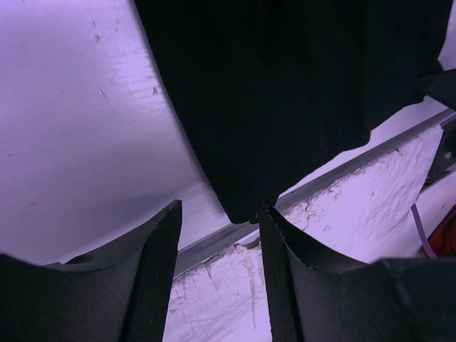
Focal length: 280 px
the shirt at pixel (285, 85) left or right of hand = right
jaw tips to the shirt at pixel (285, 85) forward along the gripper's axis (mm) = 74
